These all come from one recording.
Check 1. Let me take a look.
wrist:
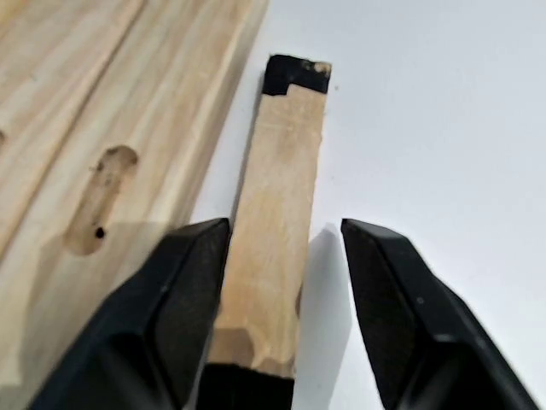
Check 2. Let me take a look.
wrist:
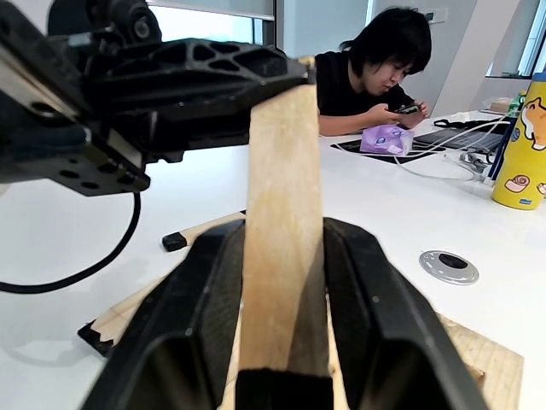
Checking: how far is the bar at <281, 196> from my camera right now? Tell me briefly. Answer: About 89 millimeters from the camera.
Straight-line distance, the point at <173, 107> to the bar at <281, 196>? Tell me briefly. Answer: Approximately 53 millimeters.
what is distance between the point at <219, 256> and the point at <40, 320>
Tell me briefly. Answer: Roughly 254 millimeters in a straight line.
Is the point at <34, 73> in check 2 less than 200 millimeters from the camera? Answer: yes
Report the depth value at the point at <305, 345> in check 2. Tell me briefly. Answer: The depth is 77 millimeters.
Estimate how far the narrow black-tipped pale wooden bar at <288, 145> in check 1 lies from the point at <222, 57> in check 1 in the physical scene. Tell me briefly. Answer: About 54 millimeters apart.
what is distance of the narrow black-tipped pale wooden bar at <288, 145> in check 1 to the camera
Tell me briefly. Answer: I'd estimate 103 millimeters.
